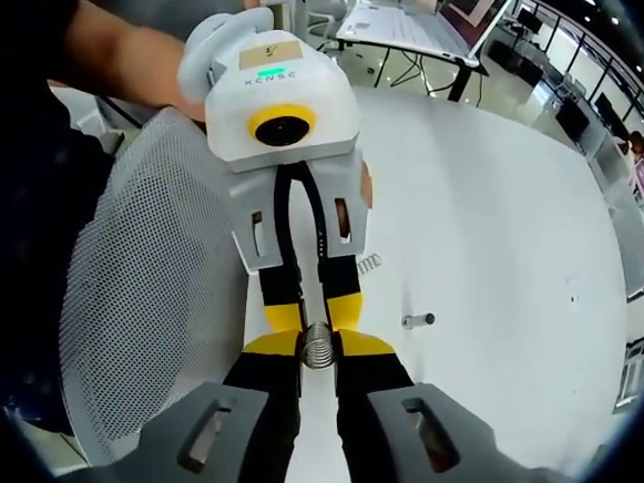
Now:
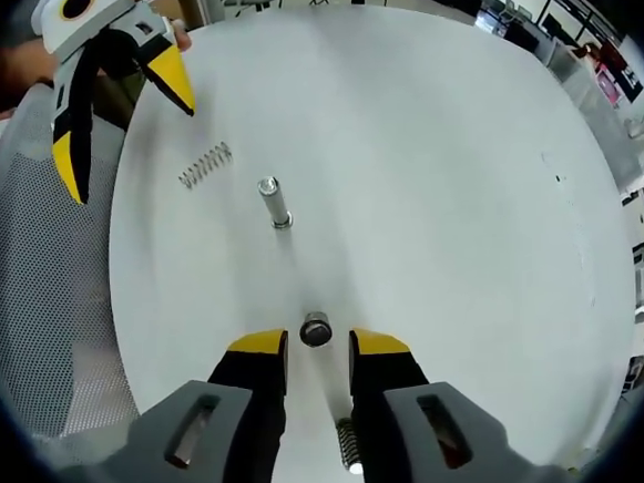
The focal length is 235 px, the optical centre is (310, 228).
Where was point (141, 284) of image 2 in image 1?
hidden
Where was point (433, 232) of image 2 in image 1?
[486, 344]
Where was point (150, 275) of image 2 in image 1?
hidden
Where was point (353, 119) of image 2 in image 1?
[460, 254]
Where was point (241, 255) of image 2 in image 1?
hidden
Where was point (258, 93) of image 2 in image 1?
[398, 207]
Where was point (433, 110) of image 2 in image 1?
[508, 249]
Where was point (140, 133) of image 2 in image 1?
hidden
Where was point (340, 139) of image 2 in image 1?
[451, 271]
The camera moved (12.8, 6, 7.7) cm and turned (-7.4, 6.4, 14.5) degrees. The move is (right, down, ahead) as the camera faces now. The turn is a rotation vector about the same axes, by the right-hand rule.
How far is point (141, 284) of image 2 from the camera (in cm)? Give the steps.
In image 1: hidden, so can't triangulate
Depth by eye ~ 16.5 cm
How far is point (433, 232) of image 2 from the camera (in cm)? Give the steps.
In image 1: (486, 344)
Lens distortion: too large to triangulate
Depth by eye ~ 17.8 cm
